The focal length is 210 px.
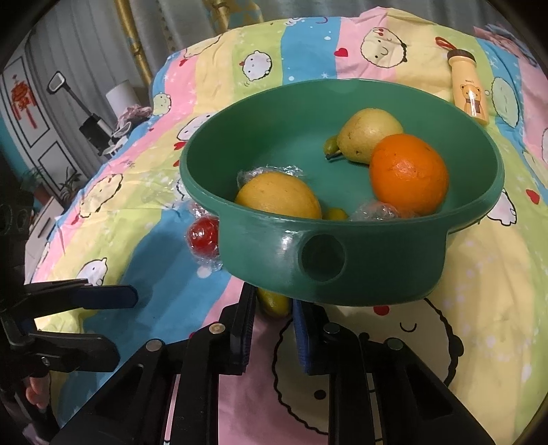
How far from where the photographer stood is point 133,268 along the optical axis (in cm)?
17.2

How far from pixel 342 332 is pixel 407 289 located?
3.9 centimetres

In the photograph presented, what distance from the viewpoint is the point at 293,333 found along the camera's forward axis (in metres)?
0.108

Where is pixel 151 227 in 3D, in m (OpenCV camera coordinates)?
(-0.130, -0.007, 0.202)

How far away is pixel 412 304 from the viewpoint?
9.7cm

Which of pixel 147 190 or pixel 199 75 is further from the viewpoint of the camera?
pixel 199 75

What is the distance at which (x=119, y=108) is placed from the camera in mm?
777

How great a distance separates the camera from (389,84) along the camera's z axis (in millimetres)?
138

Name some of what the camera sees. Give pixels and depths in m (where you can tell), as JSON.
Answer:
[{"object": "wrapped fruit", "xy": [380, 212], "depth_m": 0.112}, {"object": "pear", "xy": [370, 135], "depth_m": 0.147}, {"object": "beige bear-print bottle", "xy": [467, 87]}, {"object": "small green-yellow fruit", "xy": [272, 303], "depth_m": 0.109}, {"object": "green plastic bowl", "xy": [393, 260], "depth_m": 0.046}, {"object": "yellow mango", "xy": [277, 197], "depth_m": 0.112}]

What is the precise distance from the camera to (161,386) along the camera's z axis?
4.9cm

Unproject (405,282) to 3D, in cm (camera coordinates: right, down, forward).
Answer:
(3.4, 1.2, 4.5)

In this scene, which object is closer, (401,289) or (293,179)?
(401,289)

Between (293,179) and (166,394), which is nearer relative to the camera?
(166,394)

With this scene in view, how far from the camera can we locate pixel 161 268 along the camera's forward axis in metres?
0.163

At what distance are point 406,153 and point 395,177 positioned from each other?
0.019m

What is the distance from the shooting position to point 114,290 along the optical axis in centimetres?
12.3

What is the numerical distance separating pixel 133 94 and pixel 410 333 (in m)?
1.384

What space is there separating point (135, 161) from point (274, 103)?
1.147 feet
